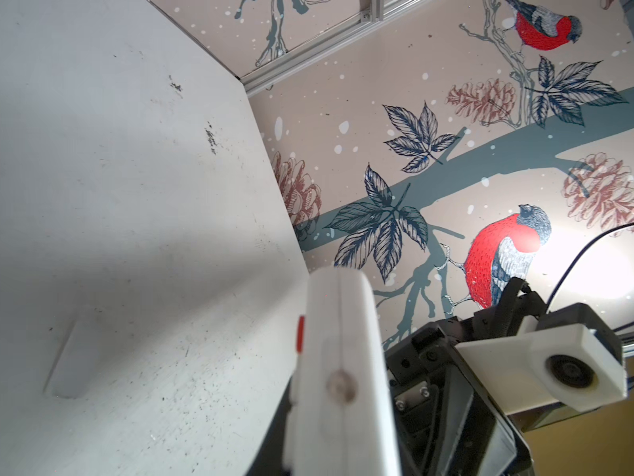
<question>Which is nearer in depth, the spot at pixel [41, 449] or the spot at pixel [585, 119]?</question>
<answer>It looks like the spot at pixel [41, 449] is nearer.</answer>
<question>Which is nearer in depth, the spot at pixel [453, 421] or the spot at pixel [141, 87]?</question>
<answer>It looks like the spot at pixel [453, 421] is nearer.</answer>
<question>Which is nearer in depth, the spot at pixel [117, 344] or the spot at pixel [562, 368]?</question>
<answer>It looks like the spot at pixel [562, 368] is nearer.</answer>
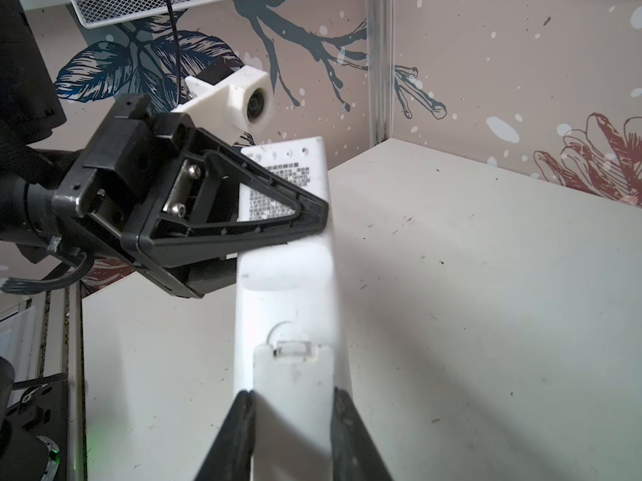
<question>Which is nearer in depth, the spot at pixel [463, 253] or the spot at pixel [206, 401]?</question>
<answer>It looks like the spot at pixel [206, 401] is nearer.</answer>
<question>Which is nearer in depth, the spot at pixel [191, 28] or the spot at pixel [566, 383]?</question>
<answer>It looks like the spot at pixel [566, 383] is nearer.</answer>
<question>Which is nearer in depth, the spot at pixel [456, 102] or the spot at pixel [503, 384]?</question>
<answer>It looks like the spot at pixel [503, 384] is nearer.</answer>
